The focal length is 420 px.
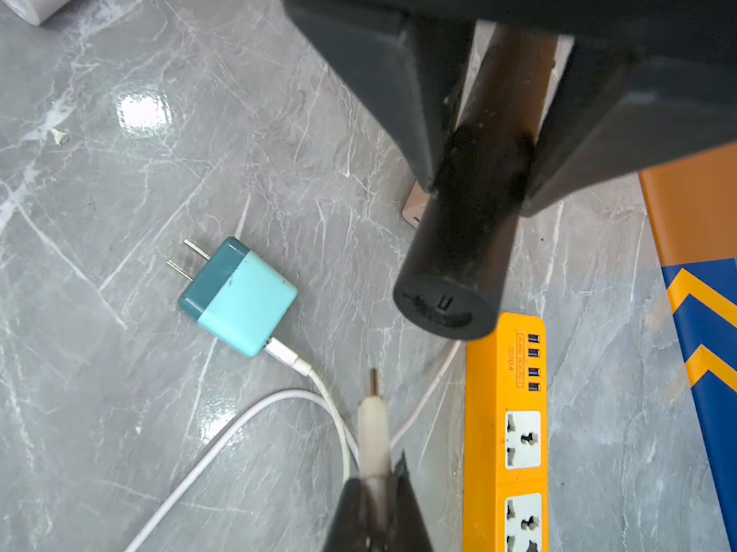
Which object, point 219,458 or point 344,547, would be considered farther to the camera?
point 219,458

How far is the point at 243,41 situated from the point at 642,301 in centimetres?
42.9

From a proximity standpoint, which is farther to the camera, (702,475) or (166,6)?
(702,475)

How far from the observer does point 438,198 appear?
10.1 cm

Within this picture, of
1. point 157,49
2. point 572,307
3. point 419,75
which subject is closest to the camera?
point 419,75

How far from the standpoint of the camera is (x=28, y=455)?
18.8 cm

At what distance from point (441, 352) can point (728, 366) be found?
381mm

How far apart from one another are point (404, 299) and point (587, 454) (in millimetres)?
346

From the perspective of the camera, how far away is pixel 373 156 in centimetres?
28.8

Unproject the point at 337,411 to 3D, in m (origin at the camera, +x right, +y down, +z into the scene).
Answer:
(-0.018, 0.074, 0.254)

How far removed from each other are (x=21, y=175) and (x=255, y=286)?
11.5 centimetres

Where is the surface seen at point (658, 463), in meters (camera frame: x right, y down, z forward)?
(0.284, 0.171, 0.413)

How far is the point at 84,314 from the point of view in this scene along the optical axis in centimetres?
20.3

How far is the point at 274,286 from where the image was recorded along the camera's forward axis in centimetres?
21.9

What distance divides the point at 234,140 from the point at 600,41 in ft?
0.75

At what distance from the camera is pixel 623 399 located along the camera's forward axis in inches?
15.57

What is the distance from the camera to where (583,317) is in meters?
0.38

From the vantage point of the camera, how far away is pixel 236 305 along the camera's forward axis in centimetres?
20.8

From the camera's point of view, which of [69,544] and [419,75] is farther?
[69,544]

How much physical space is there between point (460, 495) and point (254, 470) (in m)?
0.15

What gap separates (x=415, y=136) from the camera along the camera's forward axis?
0.08m

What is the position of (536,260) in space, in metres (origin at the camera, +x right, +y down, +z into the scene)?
(0.144, -0.013, 0.358)

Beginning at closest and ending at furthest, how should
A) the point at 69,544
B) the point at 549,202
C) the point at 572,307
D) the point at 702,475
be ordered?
the point at 549,202, the point at 69,544, the point at 572,307, the point at 702,475
